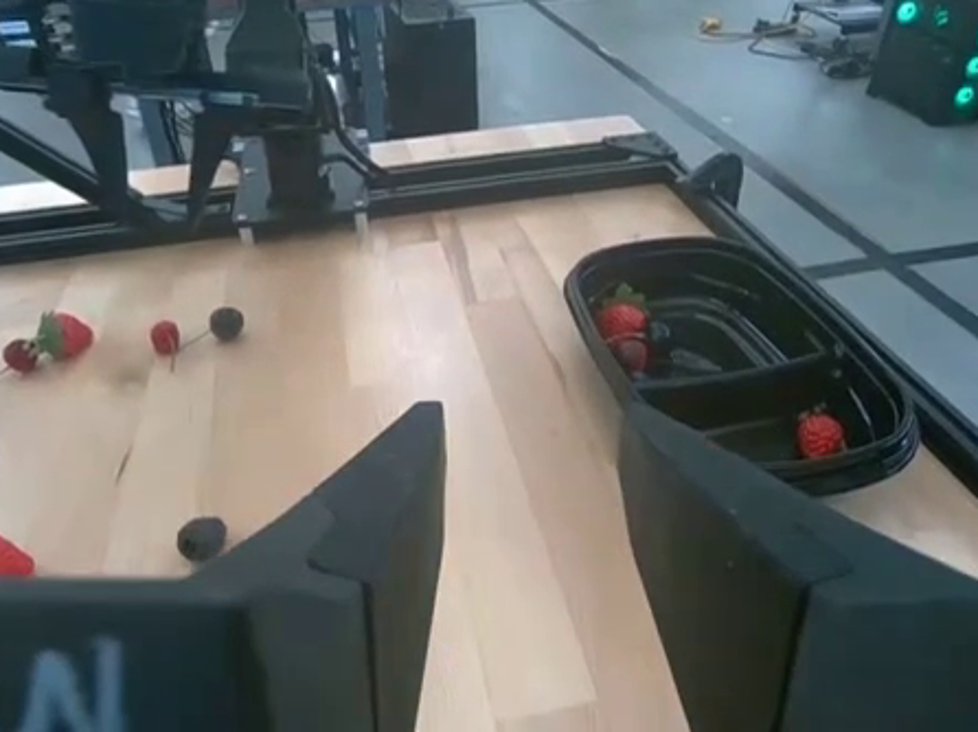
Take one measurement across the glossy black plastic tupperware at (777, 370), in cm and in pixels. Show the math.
Real span ≈ 23.2 cm
Edges: (573, 271), (916, 437)
Span in pixels = √((916 − 573)² + (437 − 271)²) = 381 px
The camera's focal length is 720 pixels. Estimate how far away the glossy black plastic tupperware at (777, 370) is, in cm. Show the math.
Depth = focal length × real span ÷ span in pixels = 720 × 23.2 ÷ 381 = 43.8 cm
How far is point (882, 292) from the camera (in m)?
1.965
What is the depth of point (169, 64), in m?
0.385
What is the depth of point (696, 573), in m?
0.078
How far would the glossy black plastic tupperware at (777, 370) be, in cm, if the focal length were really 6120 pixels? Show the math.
Depth = focal length × real span ÷ span in pixels = 6120 × 23.2 ÷ 381 = 372.7 cm
